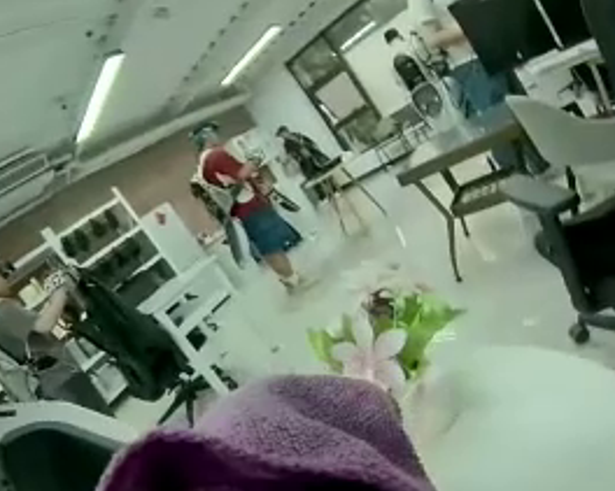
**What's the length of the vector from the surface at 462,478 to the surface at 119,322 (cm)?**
approx 212.5 cm

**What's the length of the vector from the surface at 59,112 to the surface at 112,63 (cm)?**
approx 123.4 cm

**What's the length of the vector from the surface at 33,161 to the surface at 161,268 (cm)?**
approx 201.3 cm

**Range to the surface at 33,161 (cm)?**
About 331.4 cm from the camera.

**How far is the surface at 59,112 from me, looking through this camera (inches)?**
It's about 130.0 in away.

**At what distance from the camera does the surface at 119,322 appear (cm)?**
That's 194.1 cm.

